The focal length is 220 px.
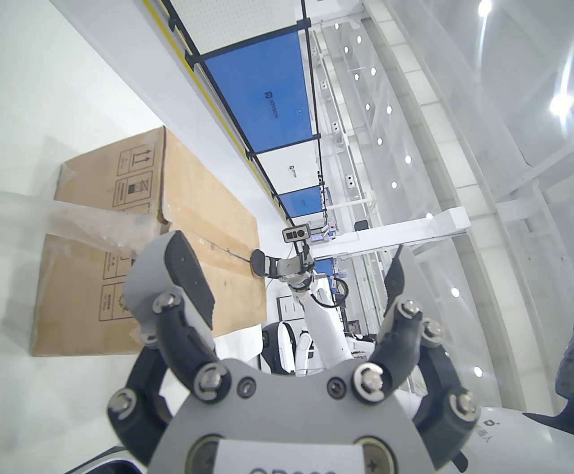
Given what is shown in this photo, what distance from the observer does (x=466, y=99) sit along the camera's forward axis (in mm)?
3985

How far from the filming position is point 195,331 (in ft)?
0.253

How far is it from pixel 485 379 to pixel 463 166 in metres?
4.674

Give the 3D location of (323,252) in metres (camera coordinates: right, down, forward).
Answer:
(0.882, 0.417, 6.016)

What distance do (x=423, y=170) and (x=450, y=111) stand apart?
1.346m

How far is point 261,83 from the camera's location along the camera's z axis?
224.6cm

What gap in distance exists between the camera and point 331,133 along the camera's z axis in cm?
624.9

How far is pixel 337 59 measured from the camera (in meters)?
6.673

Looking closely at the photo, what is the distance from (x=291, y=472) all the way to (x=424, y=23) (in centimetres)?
686.5

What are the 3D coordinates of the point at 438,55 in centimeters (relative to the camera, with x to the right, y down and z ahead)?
(306.7, -383.2, 418.8)

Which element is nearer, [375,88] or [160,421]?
[160,421]

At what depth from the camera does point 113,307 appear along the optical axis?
0.611 feet

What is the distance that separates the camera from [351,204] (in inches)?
250.69

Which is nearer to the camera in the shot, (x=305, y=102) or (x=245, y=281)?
(x=245, y=281)

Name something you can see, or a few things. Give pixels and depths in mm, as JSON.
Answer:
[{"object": "box", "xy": [188, 216], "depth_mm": 252}]

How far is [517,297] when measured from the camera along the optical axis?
12.783 ft

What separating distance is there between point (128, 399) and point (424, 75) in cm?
677.4

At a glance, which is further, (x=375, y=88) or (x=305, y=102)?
(x=375, y=88)
